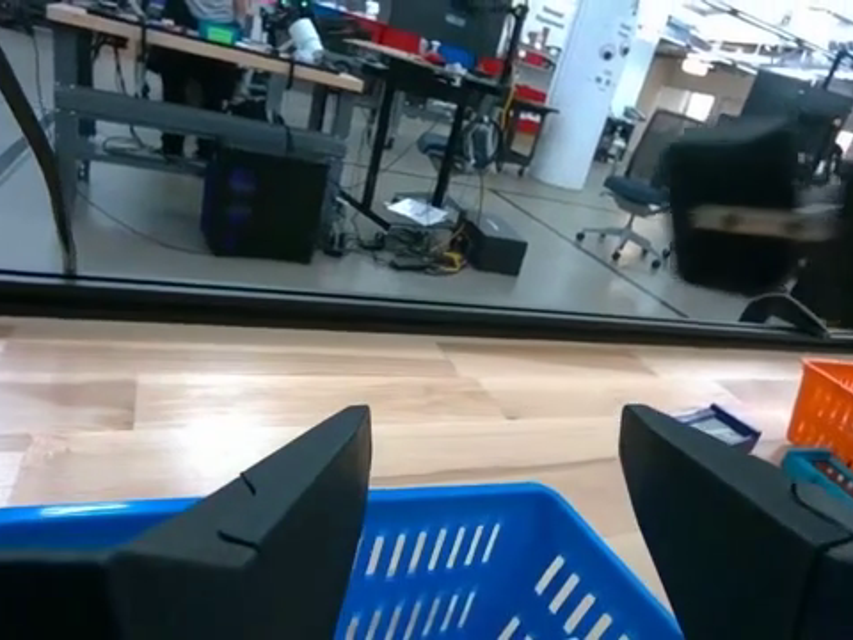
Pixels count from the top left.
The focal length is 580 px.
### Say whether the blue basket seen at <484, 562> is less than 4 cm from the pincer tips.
no

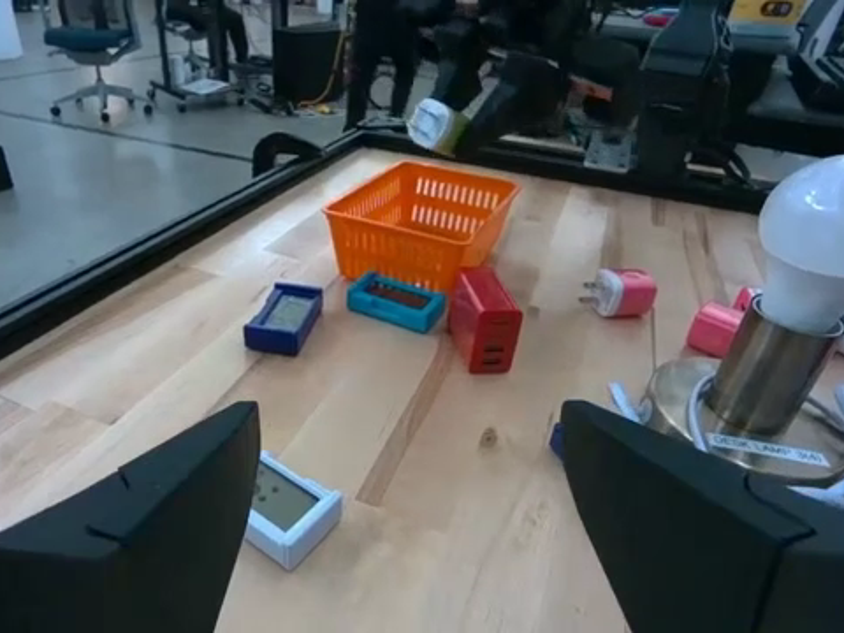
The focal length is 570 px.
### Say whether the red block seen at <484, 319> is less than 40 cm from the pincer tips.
yes

